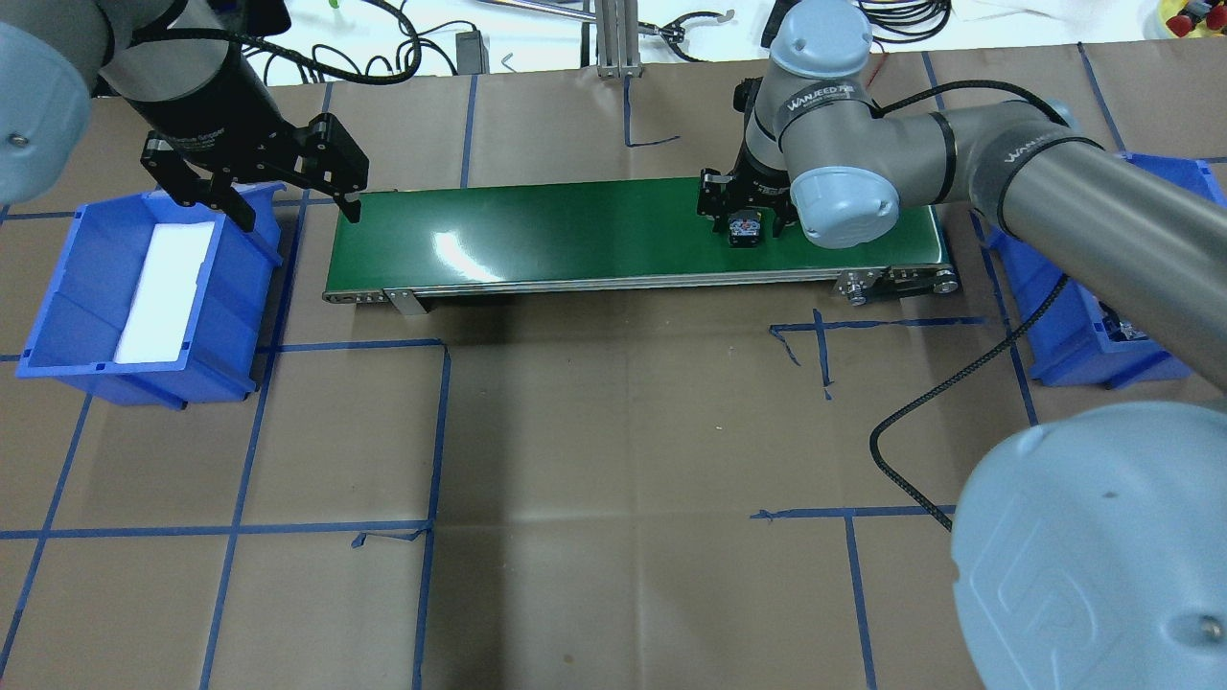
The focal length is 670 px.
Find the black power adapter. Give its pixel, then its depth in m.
(472, 51), 1.212 m
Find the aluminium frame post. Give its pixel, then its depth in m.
(616, 21), 0.975 m
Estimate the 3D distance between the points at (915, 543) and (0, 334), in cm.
123.9
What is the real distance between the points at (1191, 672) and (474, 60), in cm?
125.1
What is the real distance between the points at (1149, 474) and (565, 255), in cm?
71.7
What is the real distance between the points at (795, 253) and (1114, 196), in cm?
44.7
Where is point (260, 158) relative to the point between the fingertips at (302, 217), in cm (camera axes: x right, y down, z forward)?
1.2, -2.5, -9.0
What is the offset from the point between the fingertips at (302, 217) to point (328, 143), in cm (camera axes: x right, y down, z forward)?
6.3, -3.4, -9.6
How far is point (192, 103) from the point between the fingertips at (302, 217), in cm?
16.1
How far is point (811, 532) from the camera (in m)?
0.770
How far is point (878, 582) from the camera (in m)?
0.744
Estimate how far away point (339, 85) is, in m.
1.091
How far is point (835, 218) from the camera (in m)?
0.518
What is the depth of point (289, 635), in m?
0.752
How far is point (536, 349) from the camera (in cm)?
87.8
